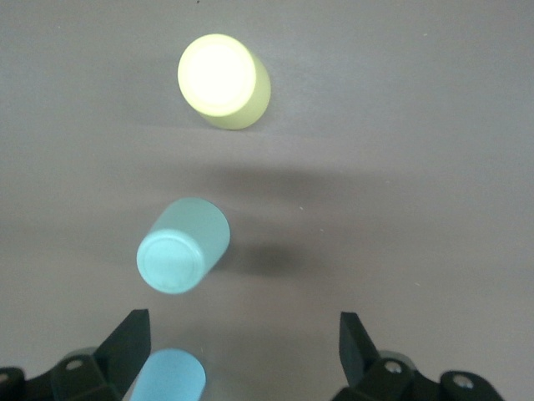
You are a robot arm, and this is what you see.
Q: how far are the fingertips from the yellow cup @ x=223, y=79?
16.3cm
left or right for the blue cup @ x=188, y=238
left
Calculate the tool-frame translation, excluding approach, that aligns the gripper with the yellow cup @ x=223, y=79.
2.1cm left, 13.8cm up
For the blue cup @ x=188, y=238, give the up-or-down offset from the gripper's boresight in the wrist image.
1.9cm up
